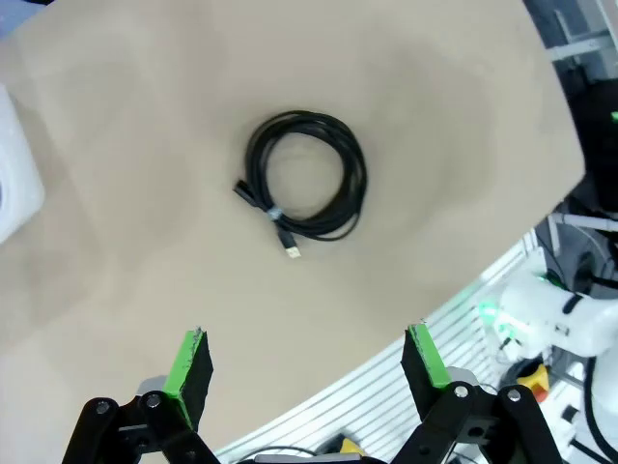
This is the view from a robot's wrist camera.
Q: Is the spot at pixel (x=49, y=254) at a shallower depth than the spot at pixel (x=486, y=153)? (yes/no)
A: yes
Q: Please tell me the depth of the spot at pixel (x=214, y=354) as seen from the camera. (in meters)
A: ~0.381 m
Q: 0.1 m: is the spot at pixel (x=43, y=259) farther than that from the camera? (yes/no)
A: yes
Q: Quick one: how much further out is the spot at pixel (x=515, y=314) than the spot at pixel (x=436, y=77) in meters?
A: ~0.221 m
Q: What's the as-the-crow-flies distance from the spot at pixel (x=436, y=77) to the spot at pixel (x=515, y=314) in meters?
A: ~0.511 m
Q: Can you tell how far the spot at pixel (x=194, y=309) is from the camera in meters?
A: ~0.368 m
